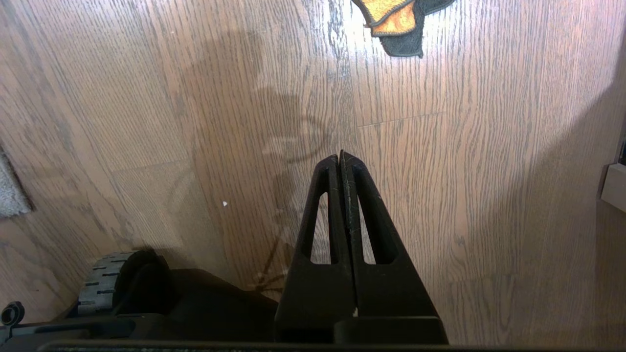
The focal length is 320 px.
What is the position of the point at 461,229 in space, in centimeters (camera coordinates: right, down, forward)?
(25.4, 9.8, 51.8)

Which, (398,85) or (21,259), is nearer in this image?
(398,85)

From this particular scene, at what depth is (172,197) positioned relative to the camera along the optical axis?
49.7cm

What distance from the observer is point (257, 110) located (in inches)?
17.50

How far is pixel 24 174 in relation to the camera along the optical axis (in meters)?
0.483

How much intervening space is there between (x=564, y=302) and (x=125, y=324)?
0.732m

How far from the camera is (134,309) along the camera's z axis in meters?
0.434

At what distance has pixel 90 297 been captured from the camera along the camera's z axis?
42.0cm

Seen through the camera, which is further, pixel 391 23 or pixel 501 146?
pixel 501 146

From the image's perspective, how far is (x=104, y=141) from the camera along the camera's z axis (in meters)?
0.462

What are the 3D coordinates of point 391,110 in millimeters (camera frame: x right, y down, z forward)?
(116, -86, 445)

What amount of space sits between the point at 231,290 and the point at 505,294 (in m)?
0.507

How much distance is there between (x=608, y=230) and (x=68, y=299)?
96.8 centimetres

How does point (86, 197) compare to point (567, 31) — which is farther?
point (86, 197)

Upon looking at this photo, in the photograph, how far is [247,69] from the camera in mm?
424

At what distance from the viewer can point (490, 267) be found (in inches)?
21.51

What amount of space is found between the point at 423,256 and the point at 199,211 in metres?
0.386
